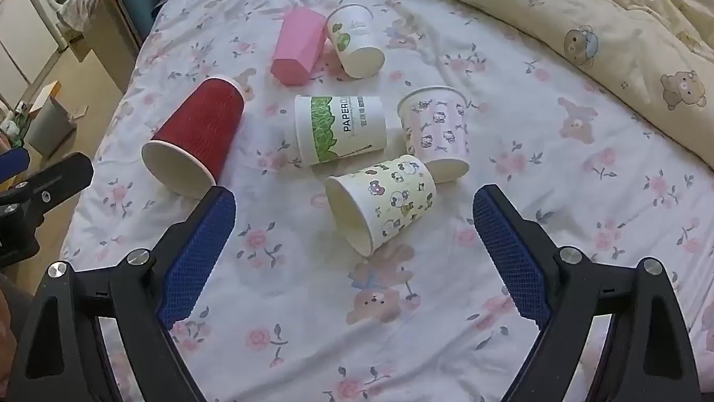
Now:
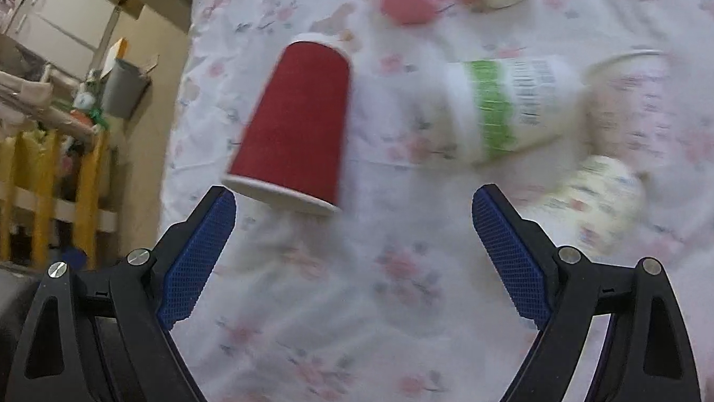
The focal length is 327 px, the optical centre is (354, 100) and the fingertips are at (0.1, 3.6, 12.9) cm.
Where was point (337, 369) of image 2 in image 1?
[198, 320]
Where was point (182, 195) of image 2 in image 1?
[103, 180]
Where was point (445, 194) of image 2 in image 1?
[292, 189]
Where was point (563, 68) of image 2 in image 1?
[377, 102]
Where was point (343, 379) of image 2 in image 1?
[202, 329]
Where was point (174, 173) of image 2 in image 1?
[100, 164]
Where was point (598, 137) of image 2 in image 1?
[405, 148]
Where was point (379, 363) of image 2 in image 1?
[233, 317]
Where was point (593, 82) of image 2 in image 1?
[401, 111]
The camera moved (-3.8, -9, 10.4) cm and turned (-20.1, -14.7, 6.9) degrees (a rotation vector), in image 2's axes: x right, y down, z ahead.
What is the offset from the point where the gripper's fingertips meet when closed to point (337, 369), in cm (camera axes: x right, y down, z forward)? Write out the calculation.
In image 1: (198, 320)
Lens distortion: too large to triangulate
Depth by eye ≈ 18.5 cm
Right of the camera ≈ -1.3 cm
Down from the camera ≈ 20.5 cm
From the fingertips = (right, down, depth) − fingertips = (-1.3, 20.5, 18.5) − (0.1, 3.6, 12.9) = (-1.4, 16.9, 5.6) cm
Between the fingers? no
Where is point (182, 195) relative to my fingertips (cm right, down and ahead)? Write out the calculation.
In image 1: (103, 180)
Lens distortion: too large to triangulate
Depth by eye ≈ 29.4 cm
Right of the camera ≈ -17.7 cm
Down from the camera ≈ 9.8 cm
From the fingertips = (right, down, depth) − fingertips = (-17.7, 9.8, 29.4) − (0.1, 3.6, 12.9) = (-17.8, 6.2, 16.5) cm
Between the fingers? no
